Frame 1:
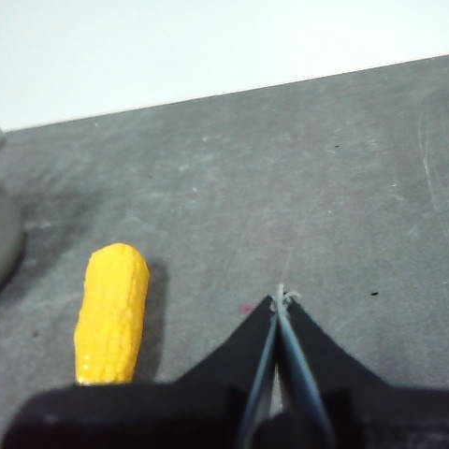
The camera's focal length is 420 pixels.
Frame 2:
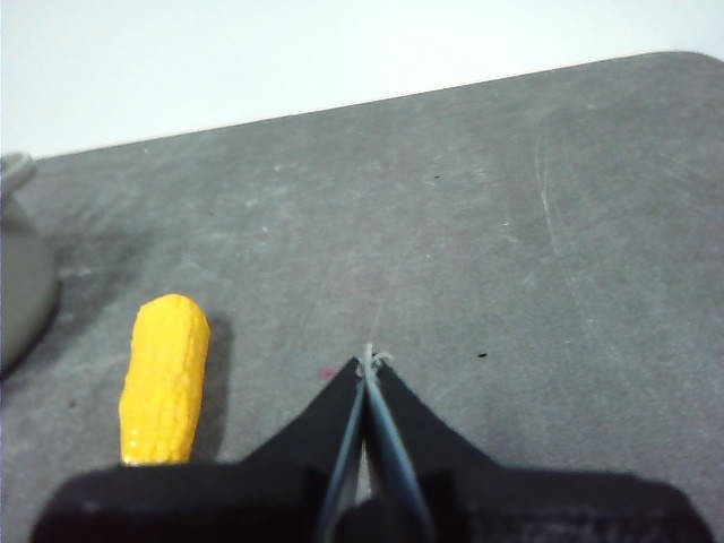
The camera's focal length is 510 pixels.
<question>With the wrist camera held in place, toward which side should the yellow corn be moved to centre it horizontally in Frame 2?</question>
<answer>Right</answer>
